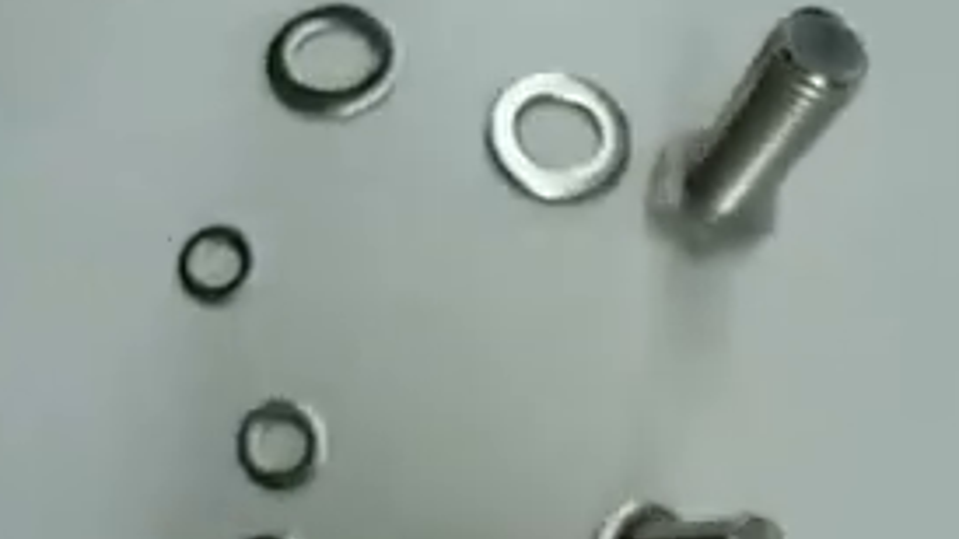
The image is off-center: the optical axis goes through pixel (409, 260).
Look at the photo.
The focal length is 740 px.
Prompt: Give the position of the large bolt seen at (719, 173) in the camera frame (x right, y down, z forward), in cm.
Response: (6.4, -1.8, 15.0)

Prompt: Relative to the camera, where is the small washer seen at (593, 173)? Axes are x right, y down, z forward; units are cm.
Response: (4.2, -2.0, 17.6)

